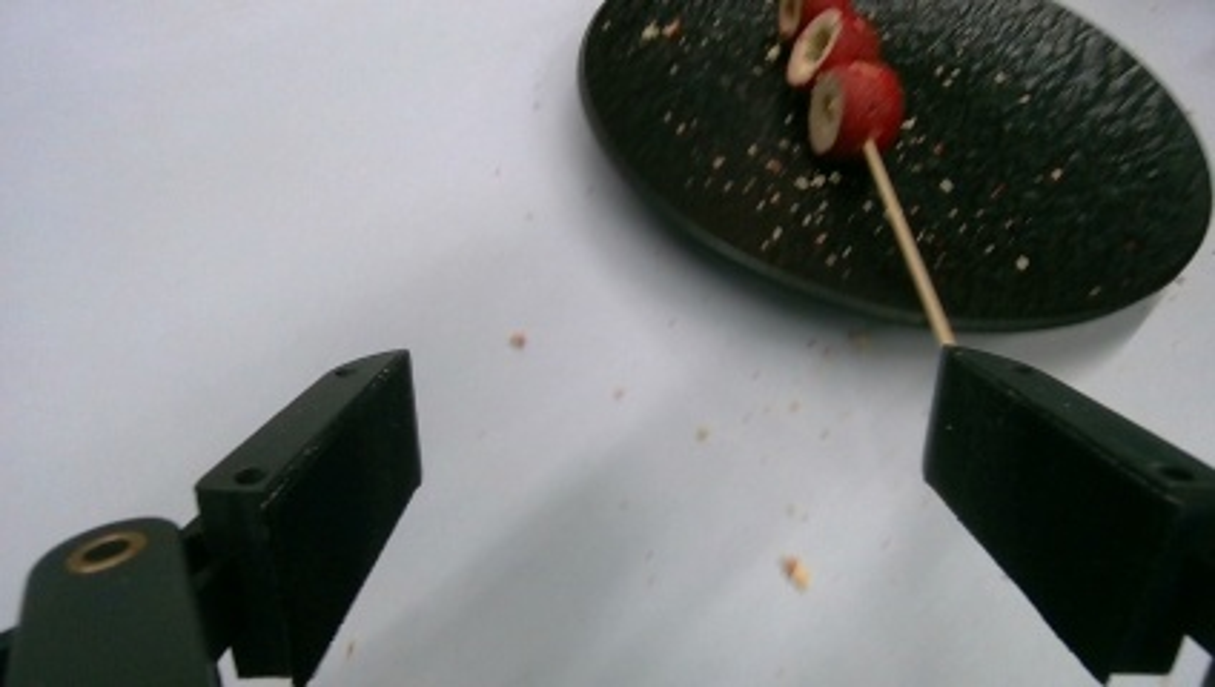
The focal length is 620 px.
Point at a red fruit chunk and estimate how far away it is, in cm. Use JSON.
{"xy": [858, 93], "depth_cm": 18.8}
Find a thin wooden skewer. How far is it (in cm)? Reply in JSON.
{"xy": [927, 290], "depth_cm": 16.3}
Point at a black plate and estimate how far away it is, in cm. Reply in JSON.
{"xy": [1047, 164], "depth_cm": 21.1}
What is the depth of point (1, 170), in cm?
20.1
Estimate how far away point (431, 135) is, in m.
0.220
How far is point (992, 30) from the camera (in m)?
0.250
